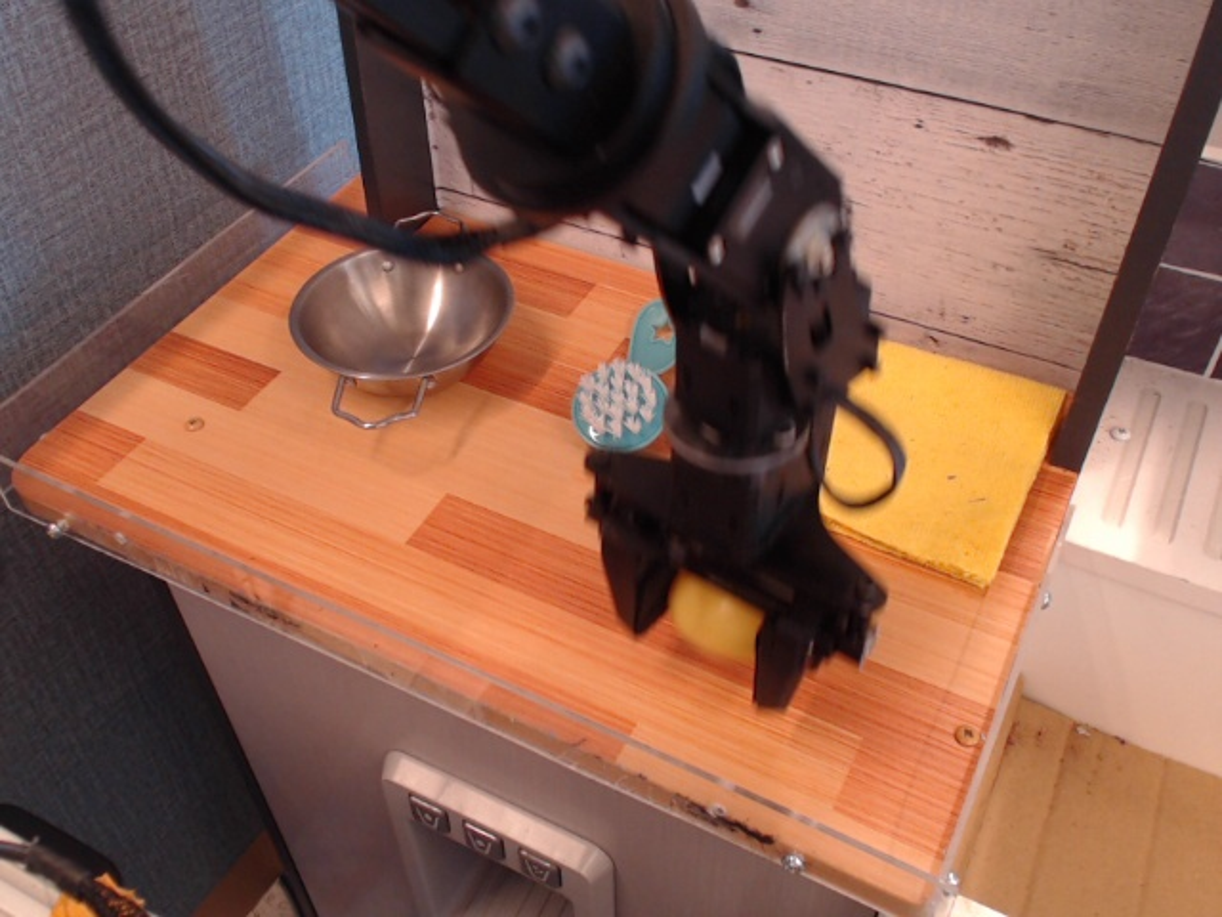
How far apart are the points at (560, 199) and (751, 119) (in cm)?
5.6
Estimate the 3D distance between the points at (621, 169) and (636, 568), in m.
0.198
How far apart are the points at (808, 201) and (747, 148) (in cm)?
2.3
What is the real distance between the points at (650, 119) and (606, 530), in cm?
19.6
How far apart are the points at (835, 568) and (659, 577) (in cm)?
7.3
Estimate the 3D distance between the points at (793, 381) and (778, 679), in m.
0.116
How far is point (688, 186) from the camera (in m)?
0.224
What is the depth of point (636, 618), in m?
0.391
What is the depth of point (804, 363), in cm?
27.9
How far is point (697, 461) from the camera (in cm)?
30.6
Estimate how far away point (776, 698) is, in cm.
36.6
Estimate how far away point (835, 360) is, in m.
0.290
